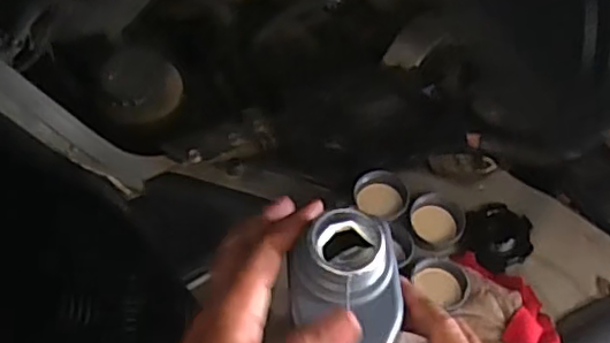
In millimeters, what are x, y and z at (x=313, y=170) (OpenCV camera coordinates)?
(8, 0, 652)

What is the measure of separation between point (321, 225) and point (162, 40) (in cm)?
62.1

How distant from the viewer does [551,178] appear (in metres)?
0.689

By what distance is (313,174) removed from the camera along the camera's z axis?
2.131ft

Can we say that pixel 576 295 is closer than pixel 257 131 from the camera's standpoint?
Yes

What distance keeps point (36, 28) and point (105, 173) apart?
0.596ft

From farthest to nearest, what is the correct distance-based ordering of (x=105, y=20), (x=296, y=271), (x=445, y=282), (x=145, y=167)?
1. (x=105, y=20)
2. (x=145, y=167)
3. (x=445, y=282)
4. (x=296, y=271)

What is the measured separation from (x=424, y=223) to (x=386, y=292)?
9.89 inches

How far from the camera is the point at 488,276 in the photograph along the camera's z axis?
0.595m

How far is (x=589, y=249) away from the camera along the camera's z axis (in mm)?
624

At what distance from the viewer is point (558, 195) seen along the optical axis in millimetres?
679

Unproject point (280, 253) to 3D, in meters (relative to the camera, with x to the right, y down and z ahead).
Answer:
(-0.014, 0.046, 0.388)

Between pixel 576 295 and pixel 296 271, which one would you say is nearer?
pixel 296 271

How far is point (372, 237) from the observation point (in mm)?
380

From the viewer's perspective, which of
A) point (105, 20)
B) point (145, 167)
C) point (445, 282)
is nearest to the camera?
point (445, 282)

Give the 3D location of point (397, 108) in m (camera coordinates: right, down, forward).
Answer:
(0.098, -0.066, 0.732)

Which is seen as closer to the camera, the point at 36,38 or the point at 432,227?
the point at 432,227

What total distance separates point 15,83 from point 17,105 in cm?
2.2

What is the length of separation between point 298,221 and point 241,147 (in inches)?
10.84

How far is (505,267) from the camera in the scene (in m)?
0.604

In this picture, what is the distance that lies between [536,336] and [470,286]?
0.069m

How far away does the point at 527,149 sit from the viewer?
0.707 meters

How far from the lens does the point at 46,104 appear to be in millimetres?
680
